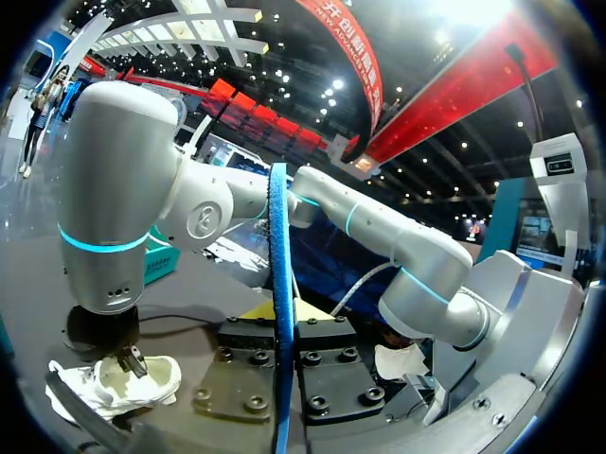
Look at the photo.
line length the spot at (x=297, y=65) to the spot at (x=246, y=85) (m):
2.48
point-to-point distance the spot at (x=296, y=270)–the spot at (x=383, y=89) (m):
4.77
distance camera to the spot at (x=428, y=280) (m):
0.26
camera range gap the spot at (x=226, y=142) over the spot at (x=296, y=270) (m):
3.83
